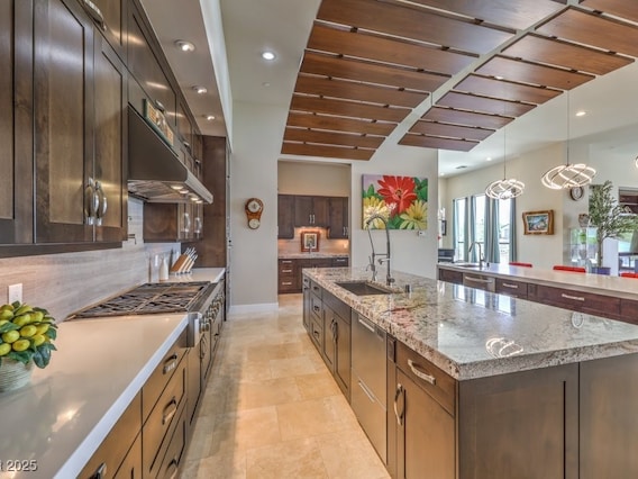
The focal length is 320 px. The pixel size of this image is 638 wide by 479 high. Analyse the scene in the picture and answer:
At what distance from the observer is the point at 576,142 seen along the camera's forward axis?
671cm

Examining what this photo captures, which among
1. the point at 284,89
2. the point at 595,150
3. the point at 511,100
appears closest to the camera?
the point at 511,100

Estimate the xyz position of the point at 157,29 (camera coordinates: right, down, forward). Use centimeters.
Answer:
(-109, -142, 223)

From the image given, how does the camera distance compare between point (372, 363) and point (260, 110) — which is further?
point (260, 110)

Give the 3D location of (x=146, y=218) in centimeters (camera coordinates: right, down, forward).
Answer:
(-159, -19, 306)

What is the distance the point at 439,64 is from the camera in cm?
319

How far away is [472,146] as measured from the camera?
5.45 metres

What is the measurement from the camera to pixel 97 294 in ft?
7.34

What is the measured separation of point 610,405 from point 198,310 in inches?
85.8

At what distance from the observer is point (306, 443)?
2.14 m

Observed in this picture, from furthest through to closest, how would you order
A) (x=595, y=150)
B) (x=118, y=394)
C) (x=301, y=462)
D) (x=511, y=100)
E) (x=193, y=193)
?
(x=595, y=150), (x=511, y=100), (x=193, y=193), (x=301, y=462), (x=118, y=394)

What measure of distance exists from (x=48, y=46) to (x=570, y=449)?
2385 mm

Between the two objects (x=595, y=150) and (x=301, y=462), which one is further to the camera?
(x=595, y=150)

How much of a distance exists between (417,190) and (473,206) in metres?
4.32

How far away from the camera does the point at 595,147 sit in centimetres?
715

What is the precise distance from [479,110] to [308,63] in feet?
7.87

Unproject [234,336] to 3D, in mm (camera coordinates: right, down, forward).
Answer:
(-1125, 1297, 4357)

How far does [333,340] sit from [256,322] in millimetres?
2429

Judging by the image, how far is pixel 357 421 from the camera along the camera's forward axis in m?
2.33

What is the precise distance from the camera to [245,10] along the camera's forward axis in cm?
322

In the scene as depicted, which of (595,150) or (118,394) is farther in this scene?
(595,150)

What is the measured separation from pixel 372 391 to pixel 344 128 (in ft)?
12.3

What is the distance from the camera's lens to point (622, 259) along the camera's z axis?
8140 millimetres
